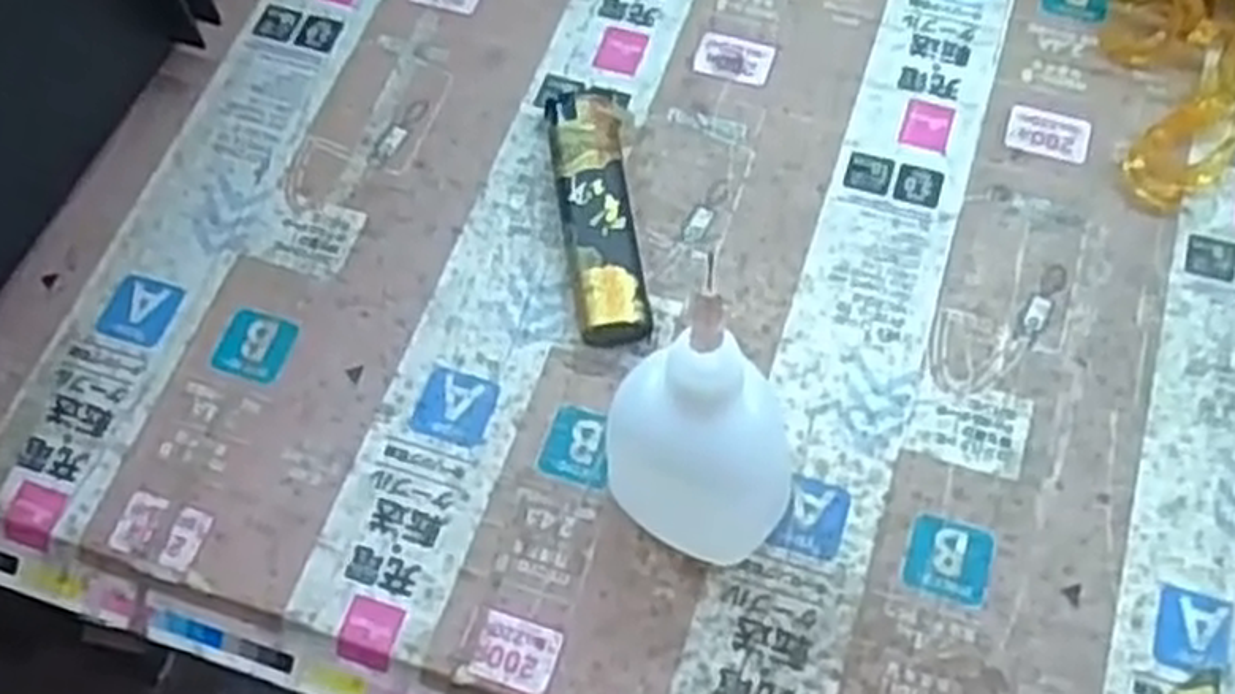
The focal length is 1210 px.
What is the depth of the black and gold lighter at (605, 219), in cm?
34.1
